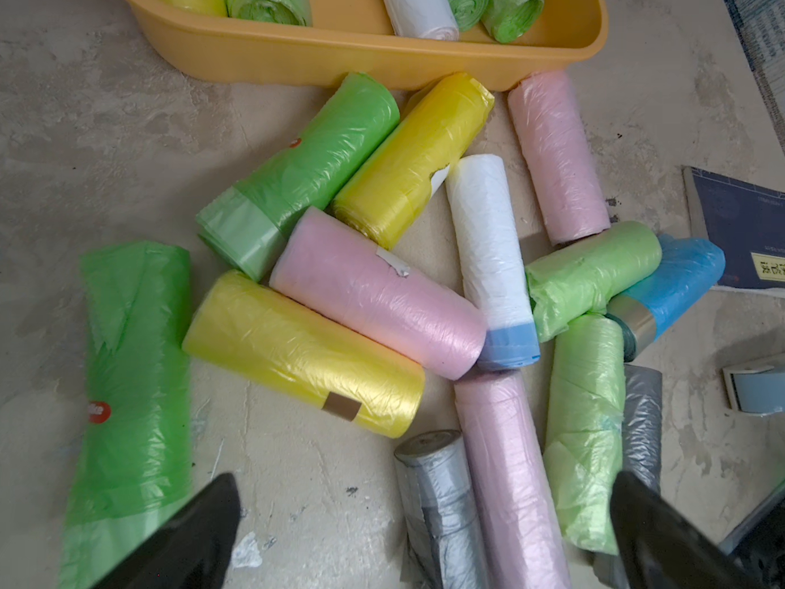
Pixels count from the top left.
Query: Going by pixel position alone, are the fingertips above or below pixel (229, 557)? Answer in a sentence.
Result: The fingertips appear above pixel (229, 557) in the image.
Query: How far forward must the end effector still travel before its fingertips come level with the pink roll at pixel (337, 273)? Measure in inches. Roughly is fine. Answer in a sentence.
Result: Ignoring sideways offset, the pink roll at pixel (337, 273) is ahead of the fingertips along the tool axis by 5 in.
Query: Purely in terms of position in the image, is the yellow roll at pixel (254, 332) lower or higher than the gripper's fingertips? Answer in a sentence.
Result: The yellow roll at pixel (254, 332) is higher in the image.
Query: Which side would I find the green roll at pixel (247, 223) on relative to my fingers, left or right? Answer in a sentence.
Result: With respect to the fingers, the green roll at pixel (247, 223) is located on the left.
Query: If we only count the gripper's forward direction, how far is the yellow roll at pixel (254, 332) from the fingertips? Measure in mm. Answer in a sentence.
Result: The remaining forward travel before the fingers are even with the yellow roll at pixel (254, 332) is 98 mm.
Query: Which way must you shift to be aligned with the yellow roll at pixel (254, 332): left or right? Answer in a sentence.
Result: Relative to the end effector, the yellow roll at pixel (254, 332) falls on the left.
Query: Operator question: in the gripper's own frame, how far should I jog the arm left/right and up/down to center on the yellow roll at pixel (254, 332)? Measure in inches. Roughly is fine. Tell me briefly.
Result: You'd move 3 in to the left and 1 in down.
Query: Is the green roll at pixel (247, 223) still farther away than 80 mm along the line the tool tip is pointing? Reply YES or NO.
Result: YES
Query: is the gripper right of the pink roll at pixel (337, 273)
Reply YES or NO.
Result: YES
